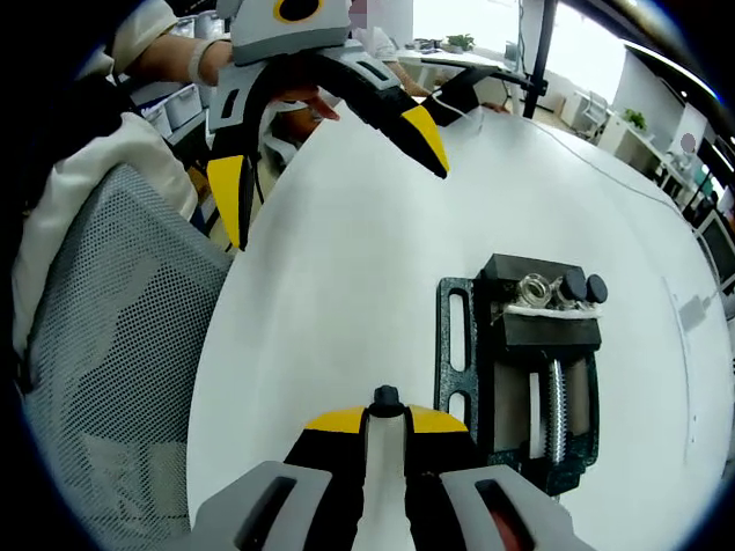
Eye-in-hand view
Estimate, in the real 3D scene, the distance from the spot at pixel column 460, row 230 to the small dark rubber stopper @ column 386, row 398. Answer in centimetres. In the real scene, the spot at pixel column 460, row 230 and the small dark rubber stopper @ column 386, row 398 are separated by 15.9 centimetres, point to point.
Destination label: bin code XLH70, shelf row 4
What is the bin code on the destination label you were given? The bin code is XLH70.
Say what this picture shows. It shows two yellow-tipped grippers over a white table with a black vise on it, in a bright office-like room.
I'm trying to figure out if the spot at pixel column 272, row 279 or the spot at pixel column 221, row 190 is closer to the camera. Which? Comparing the spot at pixel column 272, row 279 with the spot at pixel column 221, row 190, the nearer to the camera is the spot at pixel column 221, row 190.
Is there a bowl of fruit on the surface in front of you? No, there is no bowl of fruit there.
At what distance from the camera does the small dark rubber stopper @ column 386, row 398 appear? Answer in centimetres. From the viewpoint of this photo, the small dark rubber stopper @ column 386, row 398 is 11.9 centimetres away.
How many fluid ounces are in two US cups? Two US cups are 16 US fluid ounces.
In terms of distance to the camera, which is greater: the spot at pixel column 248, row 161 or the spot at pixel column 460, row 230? From the camera's viewpoint, the farther of the spot at pixel column 248, row 161 and the spot at pixel column 460, row 230 is the spot at pixel column 460, row 230.
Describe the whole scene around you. A black metal vise sits on a white table, with small clear and dark-capped items resting on its top. Your yellow-tipped fingers are at the bottom, and another yellow-tipped gripper reaches in from the top. A grey mesh chair back is on the left, and desks, plants and bright windows fill the background.
